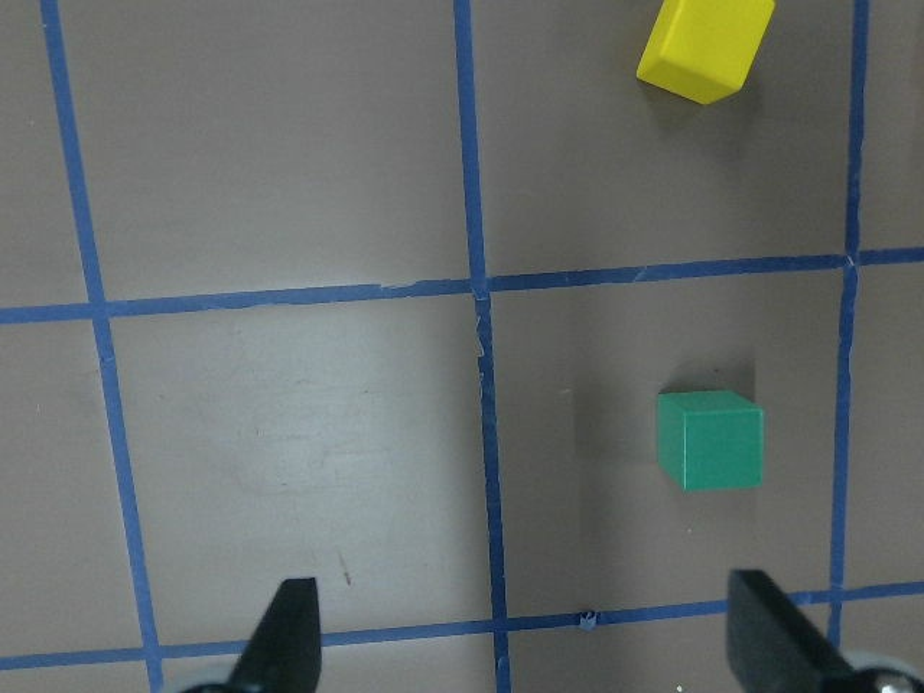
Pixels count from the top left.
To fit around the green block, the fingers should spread 6 centimetres.
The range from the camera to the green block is 40 centimetres.
